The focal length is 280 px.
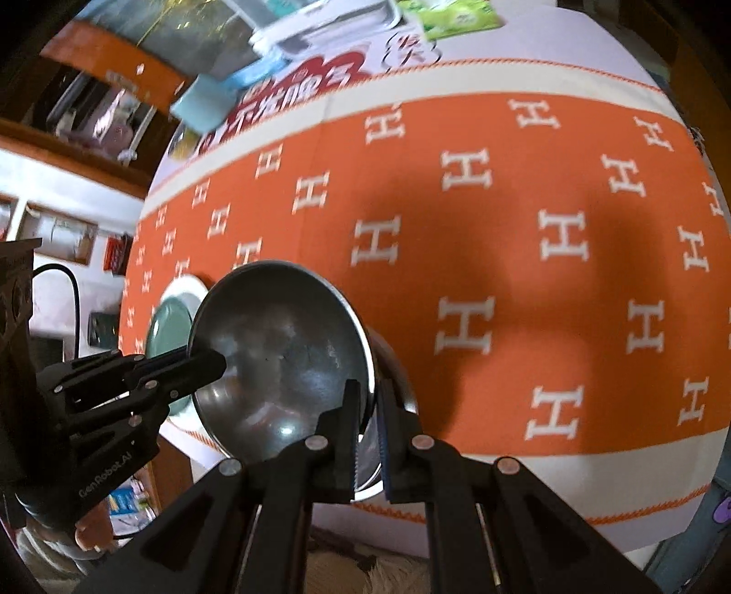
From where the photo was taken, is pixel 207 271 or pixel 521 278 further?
pixel 207 271

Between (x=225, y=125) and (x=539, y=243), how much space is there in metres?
0.600

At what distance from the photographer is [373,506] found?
0.226m

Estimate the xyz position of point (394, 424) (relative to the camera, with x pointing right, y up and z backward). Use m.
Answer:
(0.009, -0.037, -0.089)

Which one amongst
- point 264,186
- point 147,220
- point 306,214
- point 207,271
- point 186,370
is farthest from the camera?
point 147,220

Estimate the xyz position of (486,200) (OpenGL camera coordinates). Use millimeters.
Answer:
(107, 102, -220)

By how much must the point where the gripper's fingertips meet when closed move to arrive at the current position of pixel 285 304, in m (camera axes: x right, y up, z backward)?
(-0.044, 0.042, -0.016)

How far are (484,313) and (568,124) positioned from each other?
0.780 feet

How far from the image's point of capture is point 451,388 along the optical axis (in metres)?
0.216

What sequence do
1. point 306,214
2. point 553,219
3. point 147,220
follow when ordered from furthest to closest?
point 147,220 → point 306,214 → point 553,219

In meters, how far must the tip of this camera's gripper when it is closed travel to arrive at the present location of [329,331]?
0.037

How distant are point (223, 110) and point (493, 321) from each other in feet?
2.050

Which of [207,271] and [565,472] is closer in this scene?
[565,472]

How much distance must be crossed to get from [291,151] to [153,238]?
41.0cm

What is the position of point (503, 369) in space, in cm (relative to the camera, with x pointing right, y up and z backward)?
(10.9, -4.3, -20.1)

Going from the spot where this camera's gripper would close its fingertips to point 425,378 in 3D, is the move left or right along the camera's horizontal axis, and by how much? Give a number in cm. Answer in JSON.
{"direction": "right", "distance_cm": 4.7}

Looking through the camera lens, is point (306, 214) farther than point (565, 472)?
Yes

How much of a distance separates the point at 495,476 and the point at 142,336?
637 mm

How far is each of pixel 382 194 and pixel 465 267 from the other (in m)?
0.112

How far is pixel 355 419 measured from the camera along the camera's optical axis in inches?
3.53

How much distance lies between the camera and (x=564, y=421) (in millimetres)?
173

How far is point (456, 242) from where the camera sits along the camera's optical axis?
22.8 cm

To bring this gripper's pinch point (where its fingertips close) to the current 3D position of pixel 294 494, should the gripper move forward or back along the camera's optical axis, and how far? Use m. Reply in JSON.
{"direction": "back", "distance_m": 0.074}

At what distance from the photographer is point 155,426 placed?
89mm

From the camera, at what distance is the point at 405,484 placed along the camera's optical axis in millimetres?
66

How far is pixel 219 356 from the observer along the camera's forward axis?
5.62 inches

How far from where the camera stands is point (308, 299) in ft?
0.459
